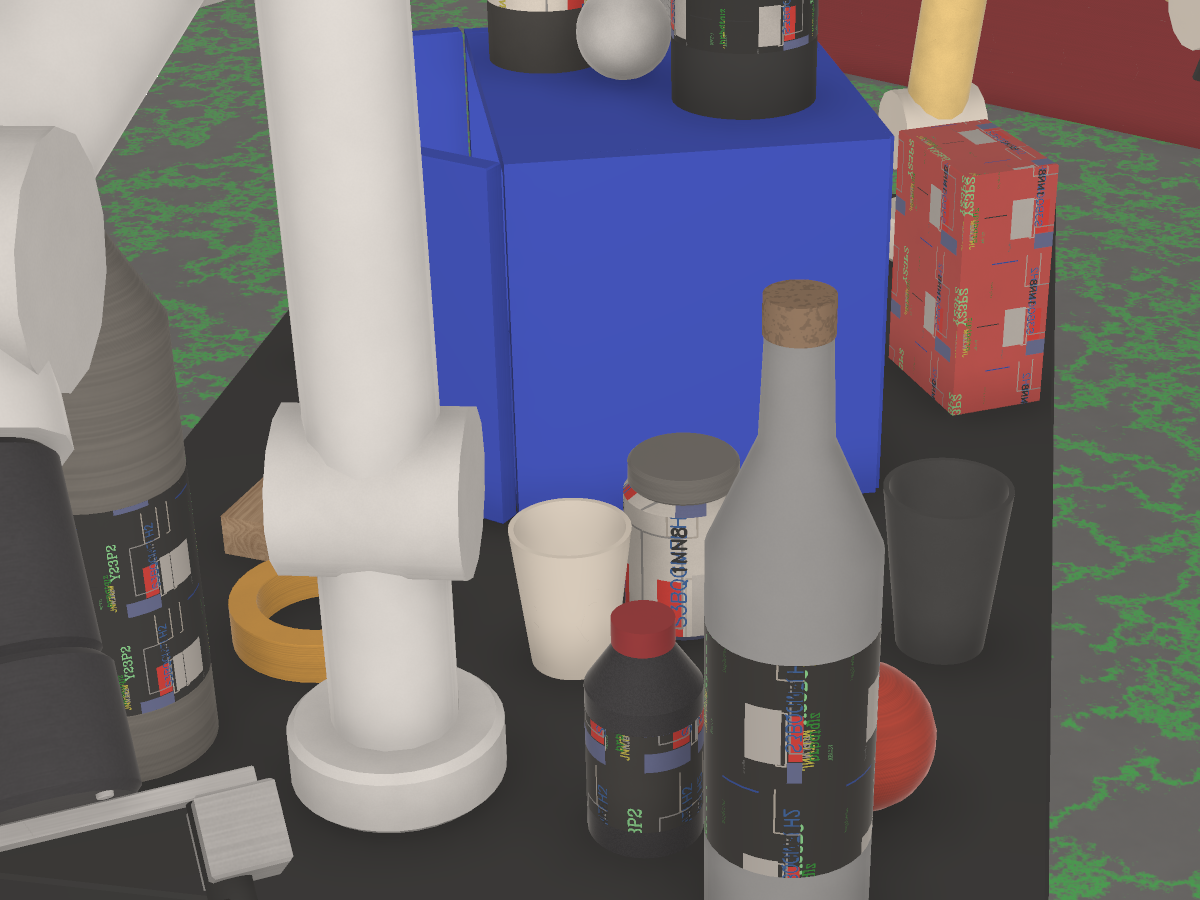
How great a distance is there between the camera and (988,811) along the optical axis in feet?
3.40

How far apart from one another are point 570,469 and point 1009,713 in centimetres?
31.9

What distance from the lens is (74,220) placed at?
0.67 meters

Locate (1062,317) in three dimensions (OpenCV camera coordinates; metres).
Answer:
(0.741, -0.212, 3.406)

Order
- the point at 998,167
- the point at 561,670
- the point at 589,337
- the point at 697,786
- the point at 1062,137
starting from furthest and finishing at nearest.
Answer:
the point at 1062,137 > the point at 998,167 > the point at 589,337 > the point at 561,670 > the point at 697,786

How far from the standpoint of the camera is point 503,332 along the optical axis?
4.082ft

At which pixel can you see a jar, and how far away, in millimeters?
(674, 520), 1137 millimeters

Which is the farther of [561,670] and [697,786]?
[561,670]

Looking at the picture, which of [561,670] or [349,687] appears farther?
[561,670]

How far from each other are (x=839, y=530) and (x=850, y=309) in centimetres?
42.0

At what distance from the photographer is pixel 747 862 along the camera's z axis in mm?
934

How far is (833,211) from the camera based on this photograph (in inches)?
48.65

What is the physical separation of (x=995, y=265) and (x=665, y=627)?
0.51 m

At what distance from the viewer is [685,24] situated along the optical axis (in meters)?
1.25

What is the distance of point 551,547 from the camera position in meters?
1.16

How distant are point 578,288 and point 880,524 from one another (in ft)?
0.77

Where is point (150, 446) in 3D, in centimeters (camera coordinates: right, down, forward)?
(-21.2, -0.2, 100.2)

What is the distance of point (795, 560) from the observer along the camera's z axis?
86.3cm
